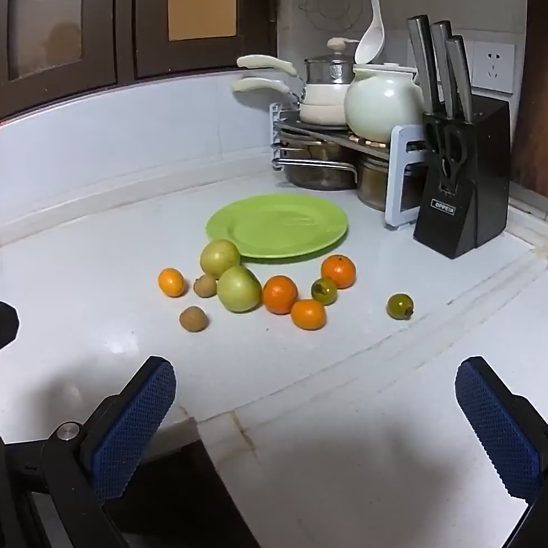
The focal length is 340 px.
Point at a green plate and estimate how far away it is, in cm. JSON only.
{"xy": [272, 224], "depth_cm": 55.9}
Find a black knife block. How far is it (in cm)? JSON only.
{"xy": [463, 212], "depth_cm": 44.3}
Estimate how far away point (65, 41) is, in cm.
48.1
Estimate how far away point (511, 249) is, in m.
0.502
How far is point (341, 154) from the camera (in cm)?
66.3
